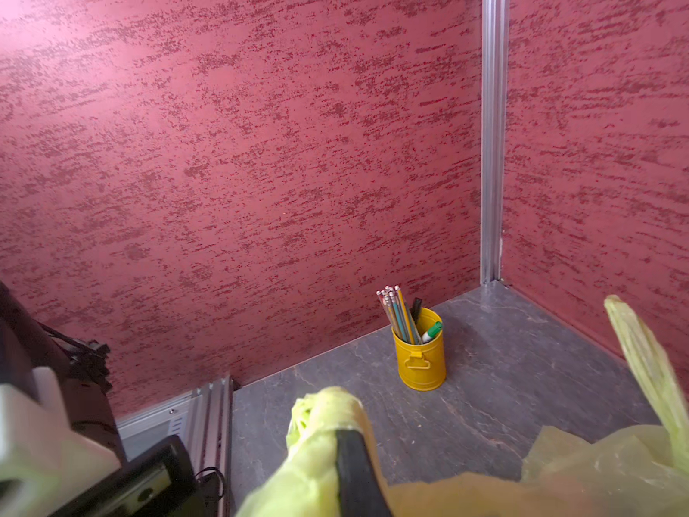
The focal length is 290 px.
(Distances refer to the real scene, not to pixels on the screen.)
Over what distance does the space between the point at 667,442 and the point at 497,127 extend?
21.53 inches

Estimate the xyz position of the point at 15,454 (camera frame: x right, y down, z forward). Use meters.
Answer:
(-0.079, 0.044, 0.066)

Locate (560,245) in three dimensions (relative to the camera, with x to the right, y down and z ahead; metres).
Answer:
(0.428, -0.024, 0.604)

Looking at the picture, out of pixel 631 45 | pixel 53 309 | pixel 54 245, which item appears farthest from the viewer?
pixel 53 309

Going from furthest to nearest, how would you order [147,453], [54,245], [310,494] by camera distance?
[54,245], [147,453], [310,494]

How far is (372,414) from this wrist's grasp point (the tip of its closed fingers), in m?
0.508

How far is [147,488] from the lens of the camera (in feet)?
0.416

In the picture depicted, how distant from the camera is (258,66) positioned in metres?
0.470

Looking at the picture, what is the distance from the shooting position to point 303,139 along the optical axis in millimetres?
538

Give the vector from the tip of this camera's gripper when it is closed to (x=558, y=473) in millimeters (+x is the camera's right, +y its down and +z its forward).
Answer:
(239, 172, 241)

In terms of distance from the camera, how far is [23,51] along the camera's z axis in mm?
373

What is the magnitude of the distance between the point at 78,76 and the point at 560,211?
2.769ft

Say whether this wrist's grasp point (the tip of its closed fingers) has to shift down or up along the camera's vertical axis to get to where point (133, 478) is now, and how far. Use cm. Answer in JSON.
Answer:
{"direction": "down", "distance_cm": 4.2}

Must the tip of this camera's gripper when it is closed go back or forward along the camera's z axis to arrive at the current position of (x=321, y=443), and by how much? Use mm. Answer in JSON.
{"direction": "back", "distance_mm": 22}

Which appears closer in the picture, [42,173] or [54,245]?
[42,173]

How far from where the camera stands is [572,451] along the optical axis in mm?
359

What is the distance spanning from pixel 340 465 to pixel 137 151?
56.4 centimetres

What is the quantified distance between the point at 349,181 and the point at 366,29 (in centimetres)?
24.4

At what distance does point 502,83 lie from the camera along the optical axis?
0.590m

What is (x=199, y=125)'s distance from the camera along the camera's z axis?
47.5 centimetres

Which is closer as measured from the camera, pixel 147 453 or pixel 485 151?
pixel 147 453

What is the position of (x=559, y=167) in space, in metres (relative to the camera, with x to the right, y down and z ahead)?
(0.390, -0.155, 0.550)

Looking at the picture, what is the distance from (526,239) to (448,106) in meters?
0.329

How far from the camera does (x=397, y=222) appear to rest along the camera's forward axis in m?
0.676

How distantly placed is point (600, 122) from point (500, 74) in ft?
0.670

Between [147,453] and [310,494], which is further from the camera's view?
[147,453]

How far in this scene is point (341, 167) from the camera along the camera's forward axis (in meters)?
0.583
